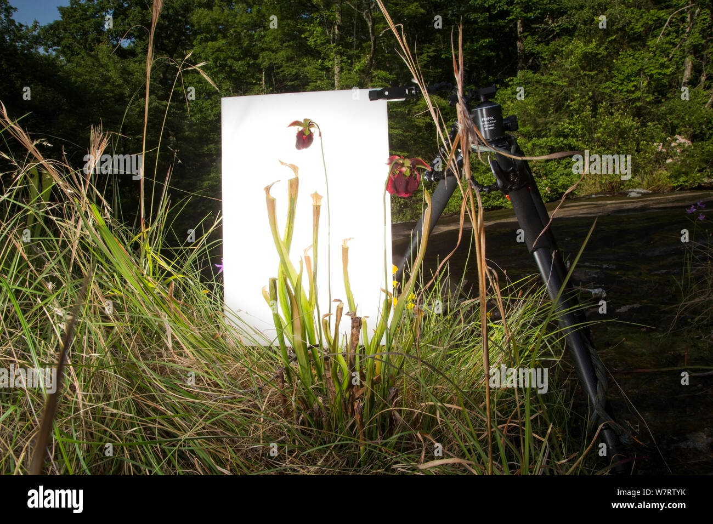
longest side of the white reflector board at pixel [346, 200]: 0.40 m.
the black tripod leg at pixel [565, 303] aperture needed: 0.03 m.
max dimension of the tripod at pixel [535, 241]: 0.64 m.
